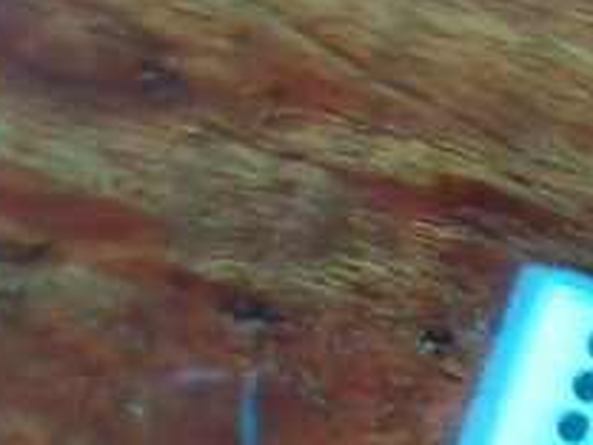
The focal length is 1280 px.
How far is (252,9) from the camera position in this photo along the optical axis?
36.9cm

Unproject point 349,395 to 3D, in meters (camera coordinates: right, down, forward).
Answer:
(0.015, 0.050, 0.375)

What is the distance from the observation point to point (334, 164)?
1.216 ft

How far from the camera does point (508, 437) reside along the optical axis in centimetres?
31.6

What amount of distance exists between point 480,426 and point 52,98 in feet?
0.497

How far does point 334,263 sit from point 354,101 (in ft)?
0.155

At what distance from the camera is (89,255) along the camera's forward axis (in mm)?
375

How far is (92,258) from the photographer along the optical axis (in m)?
0.375

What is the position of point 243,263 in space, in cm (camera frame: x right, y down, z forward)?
(-1.5, 1.2, 37.3)

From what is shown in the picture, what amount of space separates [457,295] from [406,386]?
0.100 ft

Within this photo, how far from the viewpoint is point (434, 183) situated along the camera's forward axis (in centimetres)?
37.0

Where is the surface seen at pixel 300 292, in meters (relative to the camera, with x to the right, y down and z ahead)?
(0.001, 0.020, 0.373)

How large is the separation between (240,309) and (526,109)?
10.1 centimetres

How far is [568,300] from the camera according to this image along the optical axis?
0.316m

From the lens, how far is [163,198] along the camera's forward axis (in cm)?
37.3

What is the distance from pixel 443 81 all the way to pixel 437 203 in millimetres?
36

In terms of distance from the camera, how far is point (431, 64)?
0.368m

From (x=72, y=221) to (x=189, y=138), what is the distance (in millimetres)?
41
